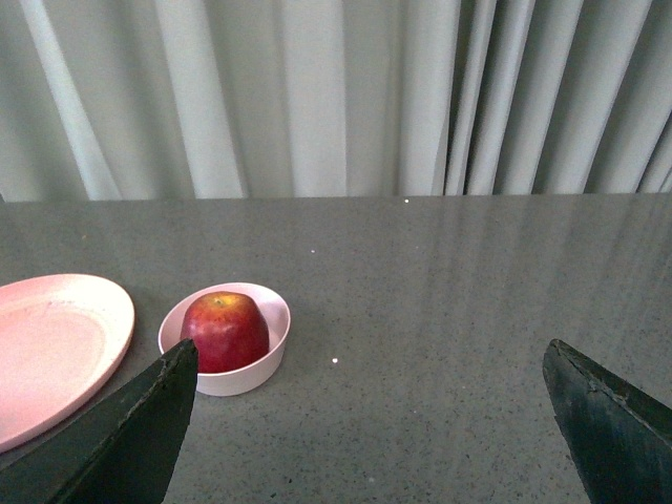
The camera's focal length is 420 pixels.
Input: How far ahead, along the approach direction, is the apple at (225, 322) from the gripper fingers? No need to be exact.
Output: ~20 centimeters.
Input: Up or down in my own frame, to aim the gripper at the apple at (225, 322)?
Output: Down.
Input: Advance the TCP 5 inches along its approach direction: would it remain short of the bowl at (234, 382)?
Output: Yes.
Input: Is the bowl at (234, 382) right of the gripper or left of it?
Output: Left.
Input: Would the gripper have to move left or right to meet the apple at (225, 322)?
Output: Left.
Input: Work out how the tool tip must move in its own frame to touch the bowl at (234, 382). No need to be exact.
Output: 9 centimeters left; 20 centimeters down; 18 centimeters forward.
